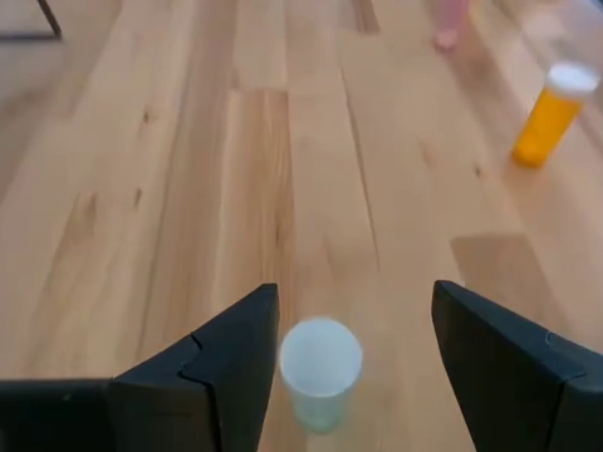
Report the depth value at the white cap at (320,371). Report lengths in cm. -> 12.8 cm.
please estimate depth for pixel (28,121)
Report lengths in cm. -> 29.8 cm.
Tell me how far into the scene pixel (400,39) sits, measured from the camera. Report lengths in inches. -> 14.3 in.
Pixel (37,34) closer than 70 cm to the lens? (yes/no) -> Yes.
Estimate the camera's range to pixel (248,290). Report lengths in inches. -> 8.4 in.
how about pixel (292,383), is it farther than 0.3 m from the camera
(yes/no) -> No.
